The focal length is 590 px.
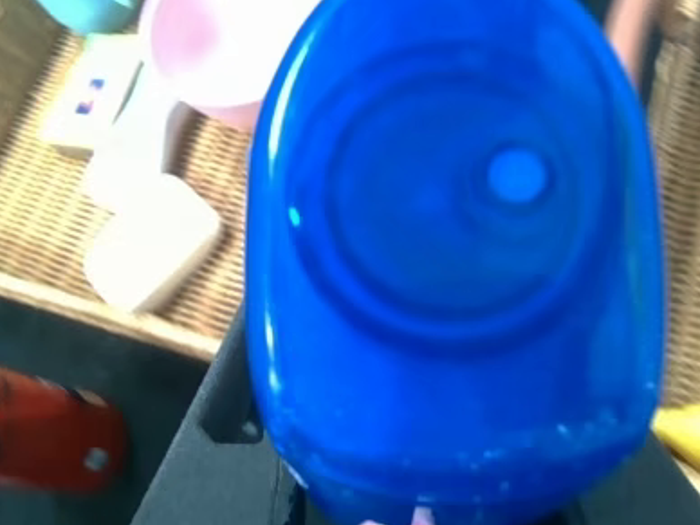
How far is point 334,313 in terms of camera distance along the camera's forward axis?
0.203ft

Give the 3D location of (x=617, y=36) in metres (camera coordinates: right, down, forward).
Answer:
(0.099, -0.083, 0.219)

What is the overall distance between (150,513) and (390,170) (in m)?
0.06

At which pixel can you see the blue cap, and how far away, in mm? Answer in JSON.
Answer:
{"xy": [453, 228], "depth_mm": 63}

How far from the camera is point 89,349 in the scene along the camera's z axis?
1.277 ft

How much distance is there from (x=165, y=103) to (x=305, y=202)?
14.03 inches

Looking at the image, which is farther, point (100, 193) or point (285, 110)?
point (100, 193)

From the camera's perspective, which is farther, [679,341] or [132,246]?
[132,246]

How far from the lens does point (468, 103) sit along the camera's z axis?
0.07 metres

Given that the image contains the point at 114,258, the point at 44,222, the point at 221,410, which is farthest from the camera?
the point at 44,222

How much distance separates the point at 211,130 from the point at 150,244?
3.96 inches

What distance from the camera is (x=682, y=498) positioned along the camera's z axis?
0.08m

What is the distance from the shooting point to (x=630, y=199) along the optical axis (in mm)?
64

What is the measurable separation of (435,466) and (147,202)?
352mm

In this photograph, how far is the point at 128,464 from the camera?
34.6 cm

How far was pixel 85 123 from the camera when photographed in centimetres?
42.9

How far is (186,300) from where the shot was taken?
370mm

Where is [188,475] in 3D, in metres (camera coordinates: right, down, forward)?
(-0.023, 0.031, 0.084)
